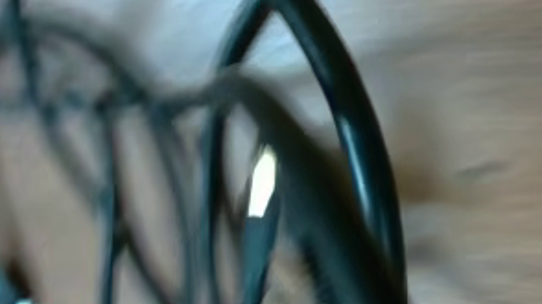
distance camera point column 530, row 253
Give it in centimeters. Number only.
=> 14.9
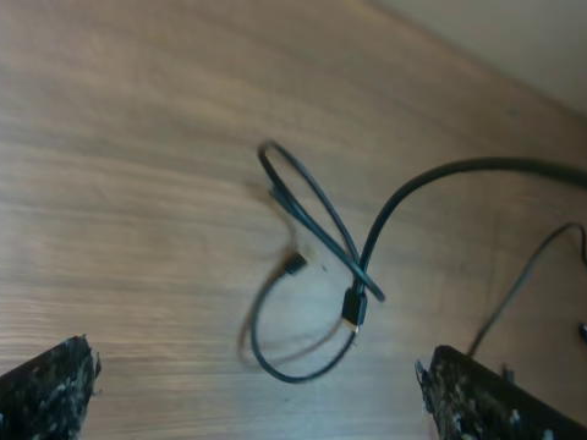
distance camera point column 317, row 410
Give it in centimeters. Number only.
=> 39.5
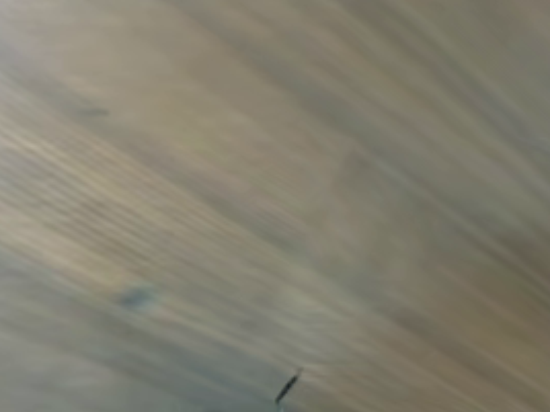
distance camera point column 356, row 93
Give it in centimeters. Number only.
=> 27.2
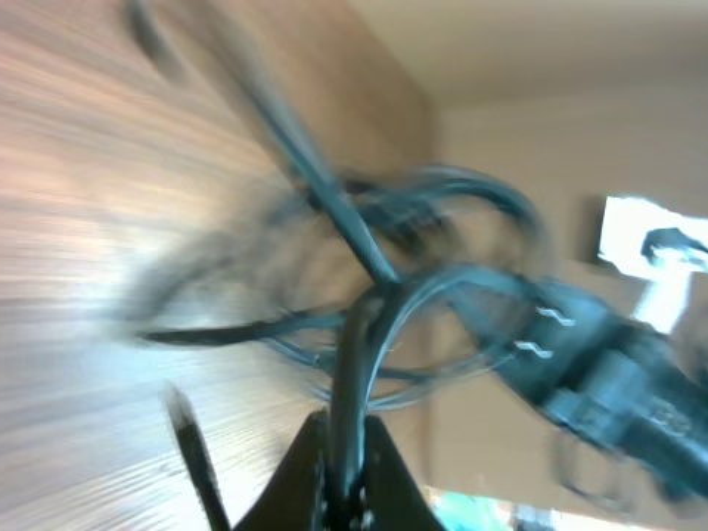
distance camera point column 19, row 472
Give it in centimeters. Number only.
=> 28.1
